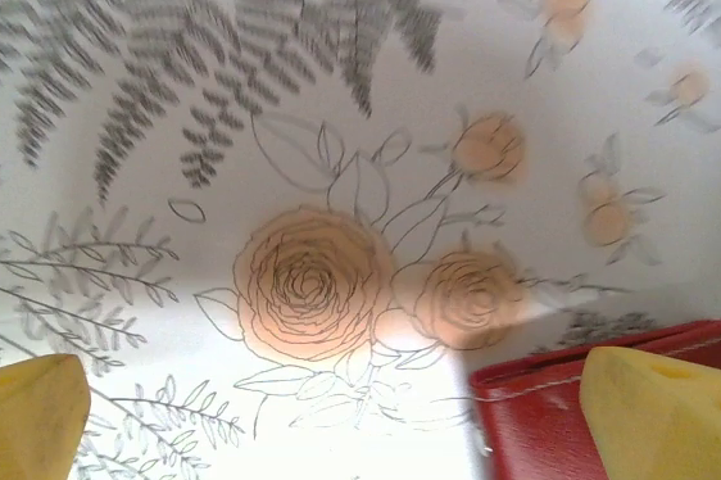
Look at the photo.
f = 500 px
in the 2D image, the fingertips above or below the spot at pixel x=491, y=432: above
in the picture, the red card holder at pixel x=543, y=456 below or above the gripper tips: below
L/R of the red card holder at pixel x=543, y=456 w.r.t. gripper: right
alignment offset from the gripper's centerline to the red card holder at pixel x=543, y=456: right 5.2 cm and down 3.9 cm
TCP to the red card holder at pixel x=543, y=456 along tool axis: 1 centimeter
